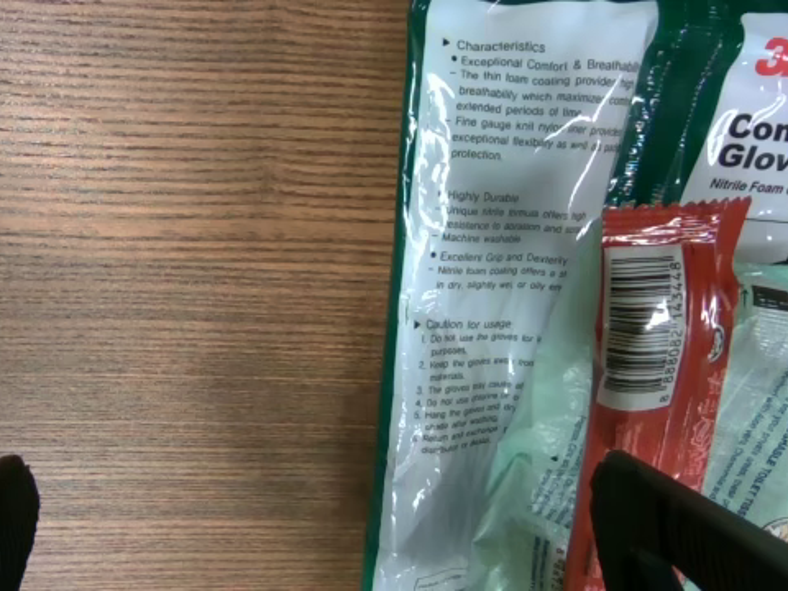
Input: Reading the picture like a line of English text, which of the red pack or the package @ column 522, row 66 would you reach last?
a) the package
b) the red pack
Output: b)
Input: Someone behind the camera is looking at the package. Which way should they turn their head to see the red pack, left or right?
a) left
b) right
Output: b)
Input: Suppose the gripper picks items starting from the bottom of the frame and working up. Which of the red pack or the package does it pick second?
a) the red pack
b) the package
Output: b)
